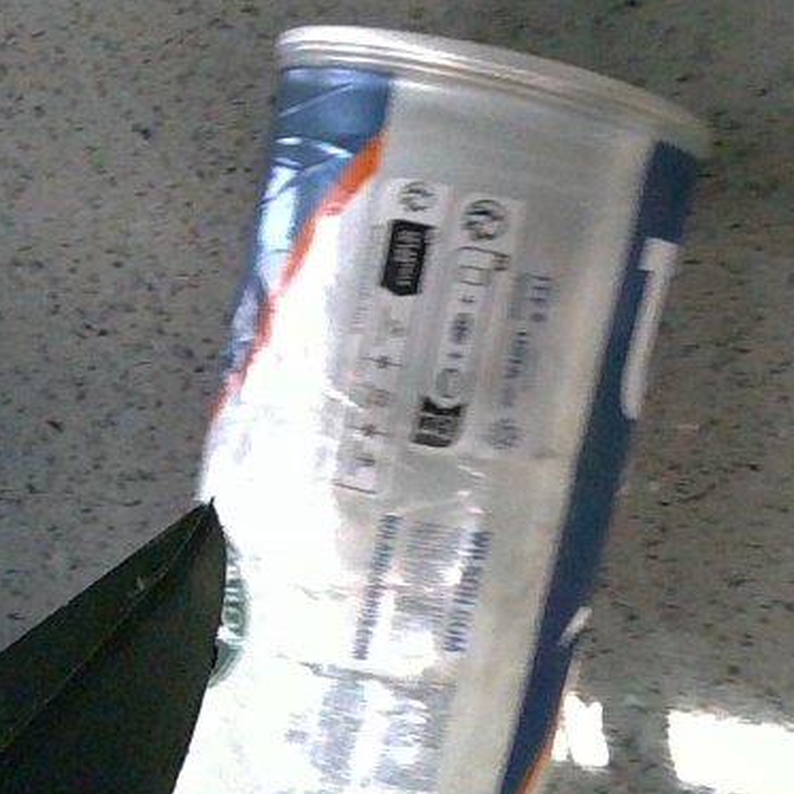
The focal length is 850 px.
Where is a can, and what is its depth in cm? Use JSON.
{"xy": [465, 241], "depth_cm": 11.9}
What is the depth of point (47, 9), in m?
0.191
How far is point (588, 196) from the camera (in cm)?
12.2
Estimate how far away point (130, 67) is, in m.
0.191
